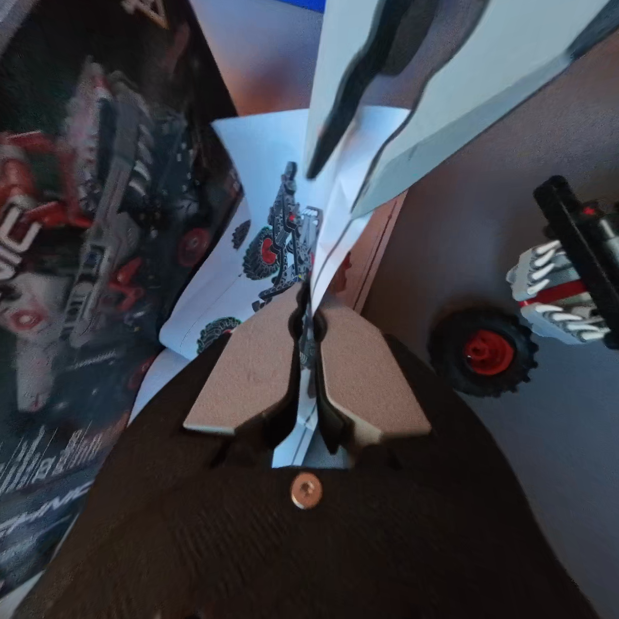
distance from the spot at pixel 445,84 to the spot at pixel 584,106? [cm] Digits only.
24.0

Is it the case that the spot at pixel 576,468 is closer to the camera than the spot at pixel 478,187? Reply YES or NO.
YES

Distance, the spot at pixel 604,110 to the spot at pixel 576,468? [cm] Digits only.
25.9

